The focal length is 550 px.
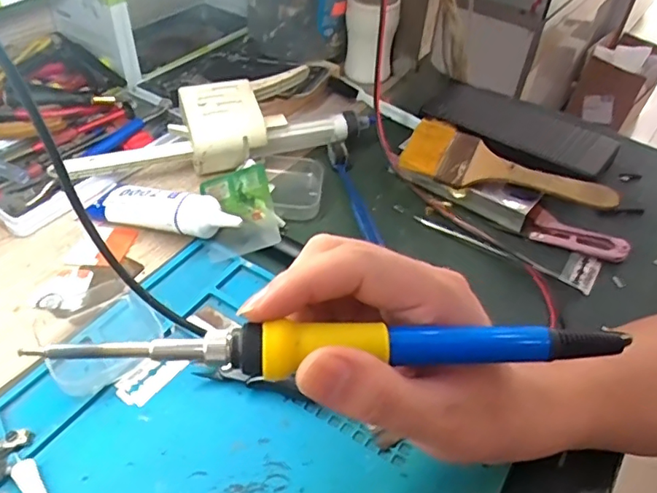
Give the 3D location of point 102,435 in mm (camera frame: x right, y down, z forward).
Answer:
(-120, 101, 292)

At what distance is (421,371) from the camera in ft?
0.661

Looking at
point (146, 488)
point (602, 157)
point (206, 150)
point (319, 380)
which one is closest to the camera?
point (319, 380)

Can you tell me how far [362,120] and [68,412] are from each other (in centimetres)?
32.1

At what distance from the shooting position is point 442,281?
0.212 meters

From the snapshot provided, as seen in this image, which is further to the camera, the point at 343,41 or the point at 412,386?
the point at 343,41

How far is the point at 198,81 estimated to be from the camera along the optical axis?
546 millimetres

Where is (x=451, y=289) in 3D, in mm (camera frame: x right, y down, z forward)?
(47, 17, 211)

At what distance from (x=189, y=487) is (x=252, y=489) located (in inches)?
1.27

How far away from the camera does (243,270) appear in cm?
38.0

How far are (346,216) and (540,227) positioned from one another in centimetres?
15.2

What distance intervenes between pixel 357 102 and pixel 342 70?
0.056 m

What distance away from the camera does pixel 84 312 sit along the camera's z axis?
13.78 inches

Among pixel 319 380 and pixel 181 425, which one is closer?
pixel 319 380

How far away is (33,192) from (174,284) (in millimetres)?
148

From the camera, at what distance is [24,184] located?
0.428m

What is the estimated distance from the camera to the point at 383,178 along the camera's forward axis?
1.567 ft

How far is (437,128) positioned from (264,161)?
149 mm

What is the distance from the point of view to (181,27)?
666 millimetres

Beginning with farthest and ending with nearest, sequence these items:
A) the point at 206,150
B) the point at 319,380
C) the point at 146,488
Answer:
the point at 206,150, the point at 146,488, the point at 319,380

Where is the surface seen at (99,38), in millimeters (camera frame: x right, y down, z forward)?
(-213, -194, 511)

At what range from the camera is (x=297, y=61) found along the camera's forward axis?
583 mm
